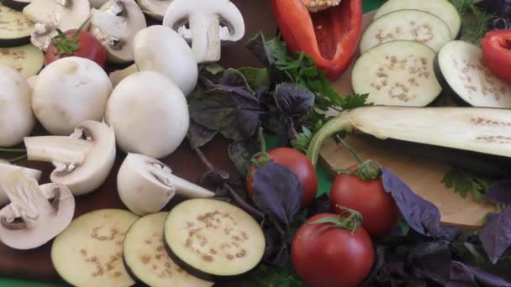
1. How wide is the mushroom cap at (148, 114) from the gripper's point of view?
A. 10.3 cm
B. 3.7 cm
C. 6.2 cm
C.
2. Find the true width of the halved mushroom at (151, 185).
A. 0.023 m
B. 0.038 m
B.
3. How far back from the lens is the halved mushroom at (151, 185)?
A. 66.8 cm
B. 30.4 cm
A.
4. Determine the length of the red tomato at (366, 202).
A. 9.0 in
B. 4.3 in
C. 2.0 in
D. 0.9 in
C.
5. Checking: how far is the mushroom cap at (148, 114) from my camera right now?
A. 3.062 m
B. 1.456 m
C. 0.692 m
C.
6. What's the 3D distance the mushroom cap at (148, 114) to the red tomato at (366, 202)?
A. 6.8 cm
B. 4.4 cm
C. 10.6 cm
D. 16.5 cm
D.
